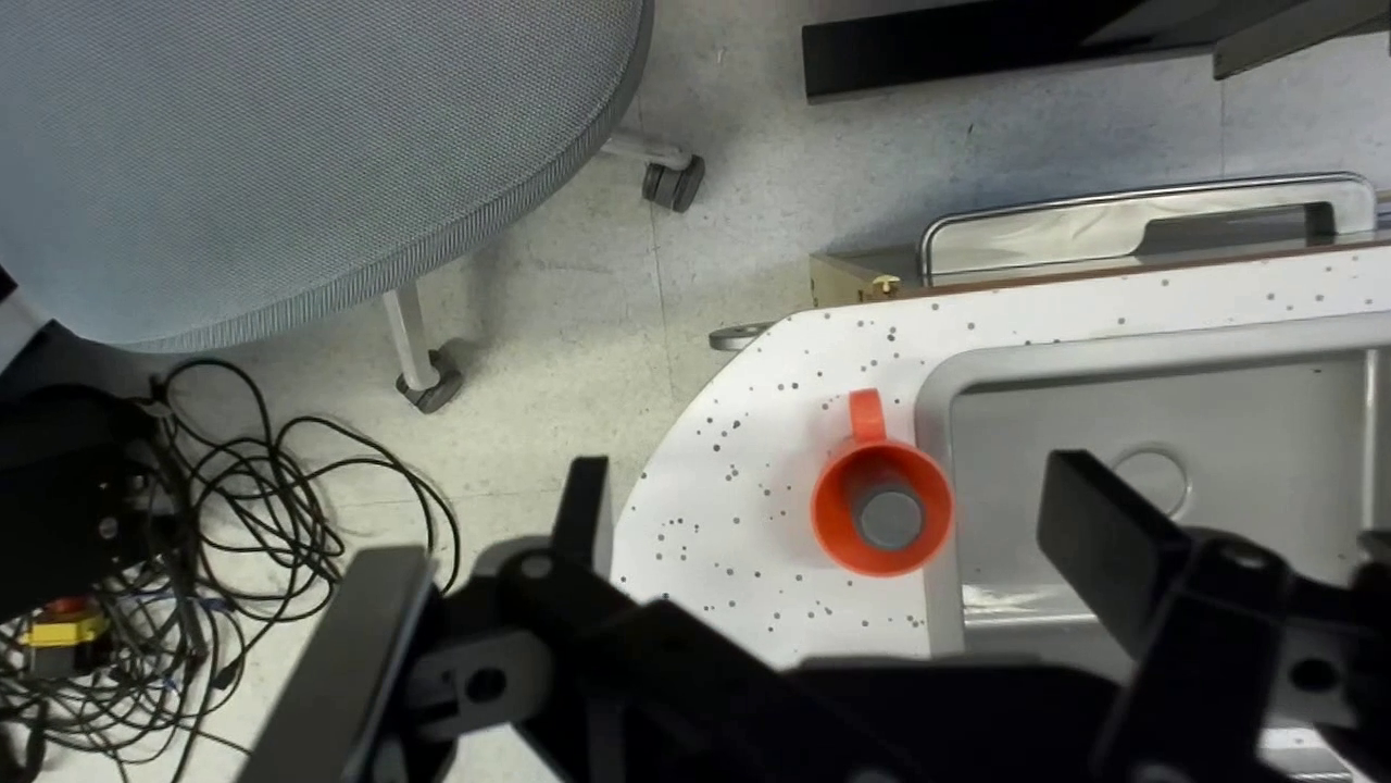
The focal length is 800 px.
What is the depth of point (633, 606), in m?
0.099
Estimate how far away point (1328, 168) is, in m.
0.810
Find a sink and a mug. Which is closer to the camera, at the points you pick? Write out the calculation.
Sink: pixel (1027, 469), depth ≈ 41.5 cm
Mug: pixel (835, 522), depth ≈ 32.4 cm
Depths: 32.4 < 41.5
Answer: mug
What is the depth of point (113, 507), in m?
0.996
